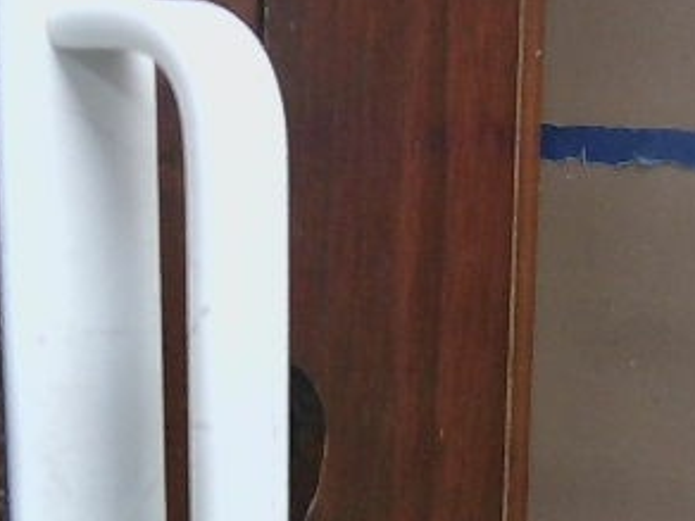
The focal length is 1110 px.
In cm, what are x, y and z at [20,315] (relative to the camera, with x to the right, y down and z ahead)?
(-4.4, 0.7, 14.9)

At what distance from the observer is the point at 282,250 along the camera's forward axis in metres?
0.14

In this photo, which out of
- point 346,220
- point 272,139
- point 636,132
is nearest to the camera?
point 272,139

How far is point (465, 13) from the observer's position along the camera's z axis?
0.823 ft

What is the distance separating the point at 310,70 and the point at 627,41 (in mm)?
105

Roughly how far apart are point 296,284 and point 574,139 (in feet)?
0.35

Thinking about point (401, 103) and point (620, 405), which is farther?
point (620, 405)

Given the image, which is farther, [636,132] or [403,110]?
[636,132]

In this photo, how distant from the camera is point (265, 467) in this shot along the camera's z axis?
0.476 feet

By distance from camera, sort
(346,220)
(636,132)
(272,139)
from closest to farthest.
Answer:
(272,139), (346,220), (636,132)

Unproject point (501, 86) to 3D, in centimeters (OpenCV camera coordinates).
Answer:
(3.7, -4.2, 26.8)

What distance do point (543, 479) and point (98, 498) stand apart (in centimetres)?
16.9

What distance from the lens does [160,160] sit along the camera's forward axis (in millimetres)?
168

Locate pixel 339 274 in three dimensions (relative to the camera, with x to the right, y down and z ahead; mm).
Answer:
(-2, 3, 221)

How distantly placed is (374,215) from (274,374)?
0.09 metres

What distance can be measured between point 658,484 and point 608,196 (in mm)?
75

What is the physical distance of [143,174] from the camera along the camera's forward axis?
0.16 metres

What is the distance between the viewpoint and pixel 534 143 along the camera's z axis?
0.29 metres

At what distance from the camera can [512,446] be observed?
294mm

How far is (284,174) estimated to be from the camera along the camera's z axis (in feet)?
0.47

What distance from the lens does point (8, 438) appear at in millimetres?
152

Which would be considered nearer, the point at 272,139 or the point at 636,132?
the point at 272,139
